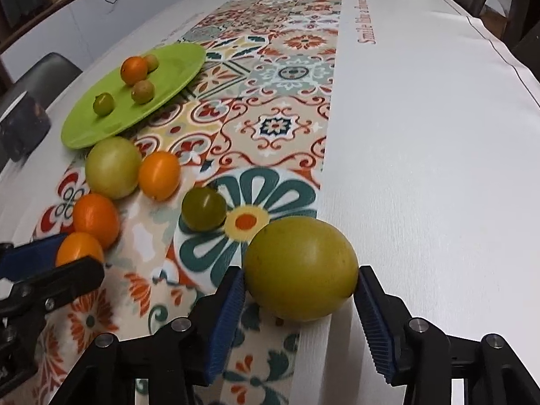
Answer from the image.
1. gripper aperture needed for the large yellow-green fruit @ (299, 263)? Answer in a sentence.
Side to side, the width of the large yellow-green fruit @ (299, 263) is about 0.05 m.
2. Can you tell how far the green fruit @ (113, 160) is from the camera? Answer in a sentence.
The green fruit @ (113, 160) has a depth from the camera of 0.16 m.
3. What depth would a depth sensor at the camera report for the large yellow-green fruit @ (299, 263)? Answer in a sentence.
From the lens, the large yellow-green fruit @ (299, 263) is about 0.10 m away.
